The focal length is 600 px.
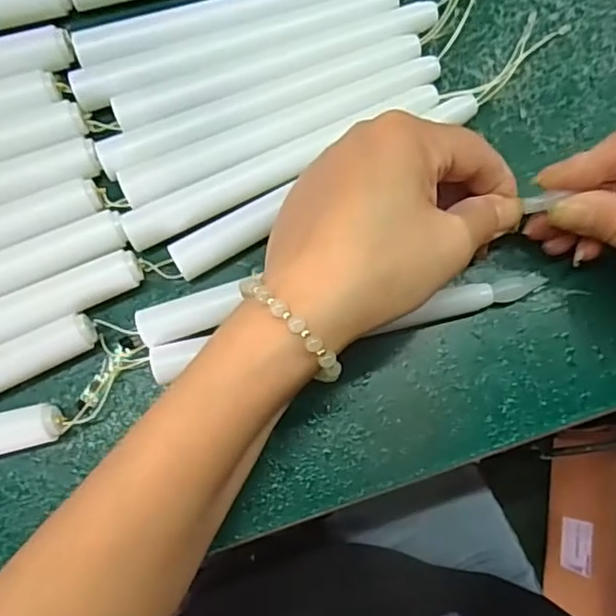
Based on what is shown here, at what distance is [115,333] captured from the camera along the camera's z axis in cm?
27.4

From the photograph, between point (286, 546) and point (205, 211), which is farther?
point (286, 546)

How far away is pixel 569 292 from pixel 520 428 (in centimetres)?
6.5

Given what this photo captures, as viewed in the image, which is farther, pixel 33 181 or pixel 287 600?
pixel 287 600

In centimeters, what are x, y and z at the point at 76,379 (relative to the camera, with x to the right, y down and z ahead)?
(-10.5, 3.4, 27.7)

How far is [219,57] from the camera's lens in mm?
296

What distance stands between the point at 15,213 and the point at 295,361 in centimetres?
15.7

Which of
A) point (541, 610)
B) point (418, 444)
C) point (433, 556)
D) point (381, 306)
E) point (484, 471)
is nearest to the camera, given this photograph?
point (381, 306)

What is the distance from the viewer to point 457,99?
285 millimetres

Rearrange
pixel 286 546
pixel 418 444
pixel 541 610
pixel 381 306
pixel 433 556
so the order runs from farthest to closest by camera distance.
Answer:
pixel 286 546 > pixel 433 556 > pixel 541 610 > pixel 418 444 > pixel 381 306

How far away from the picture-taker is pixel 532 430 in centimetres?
26.3

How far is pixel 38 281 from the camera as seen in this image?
27.2 cm

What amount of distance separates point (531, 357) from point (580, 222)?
0.062 m

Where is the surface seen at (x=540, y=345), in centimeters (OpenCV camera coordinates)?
(10.5, 1.8, 27.1)

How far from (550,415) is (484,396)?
0.030 metres

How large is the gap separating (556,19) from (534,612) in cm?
32.6

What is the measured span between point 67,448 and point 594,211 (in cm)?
24.6

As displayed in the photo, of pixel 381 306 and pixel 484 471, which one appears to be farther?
pixel 484 471

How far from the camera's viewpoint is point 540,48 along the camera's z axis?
11.71 inches

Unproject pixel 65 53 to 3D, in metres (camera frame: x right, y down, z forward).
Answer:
(-0.106, -0.109, 0.291)

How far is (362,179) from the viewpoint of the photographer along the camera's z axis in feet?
0.703

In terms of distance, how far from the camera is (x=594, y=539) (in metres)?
0.803

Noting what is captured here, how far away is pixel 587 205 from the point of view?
243 mm
